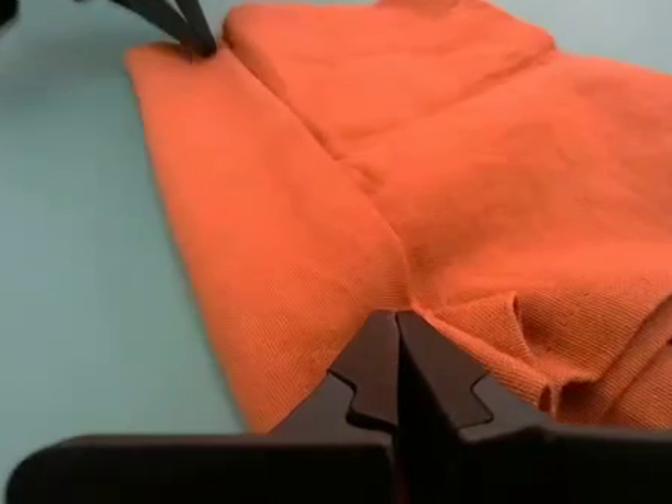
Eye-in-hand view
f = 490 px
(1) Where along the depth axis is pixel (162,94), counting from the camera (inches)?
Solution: 8.5 inches
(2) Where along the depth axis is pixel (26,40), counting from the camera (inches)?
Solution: 9.9 inches
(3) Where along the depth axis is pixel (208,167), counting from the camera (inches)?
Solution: 7.4 inches
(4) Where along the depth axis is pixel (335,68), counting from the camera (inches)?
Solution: 8.9 inches
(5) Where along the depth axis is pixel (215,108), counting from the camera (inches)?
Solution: 8.3 inches
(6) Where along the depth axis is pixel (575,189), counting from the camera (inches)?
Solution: 6.8 inches
